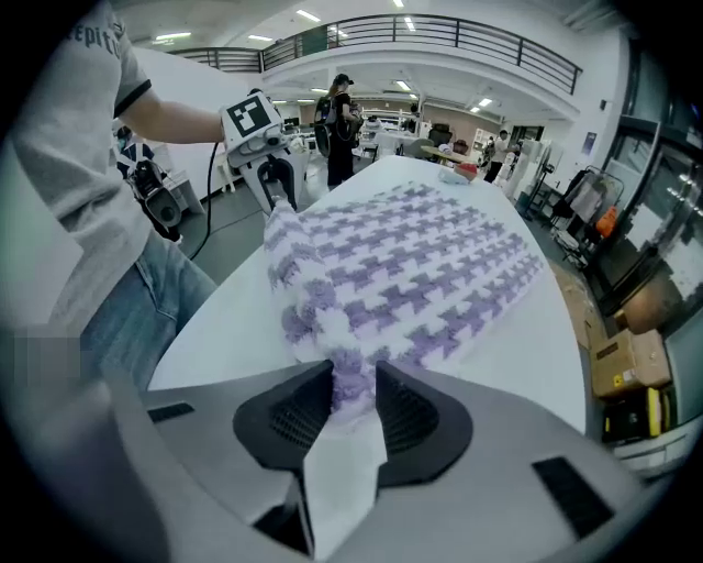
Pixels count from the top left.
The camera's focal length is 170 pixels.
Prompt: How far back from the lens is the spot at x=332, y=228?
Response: Approx. 27.3 centimeters.

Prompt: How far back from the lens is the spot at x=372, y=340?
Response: Approx. 15.9 centimeters.

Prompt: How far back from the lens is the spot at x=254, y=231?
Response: Approx. 182.1 centimeters.

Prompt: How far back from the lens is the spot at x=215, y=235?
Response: Approx. 180.7 centimeters.

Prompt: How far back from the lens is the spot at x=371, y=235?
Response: Approx. 26.0 centimeters.

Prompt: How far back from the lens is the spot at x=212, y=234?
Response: Approx. 183.0 centimeters.

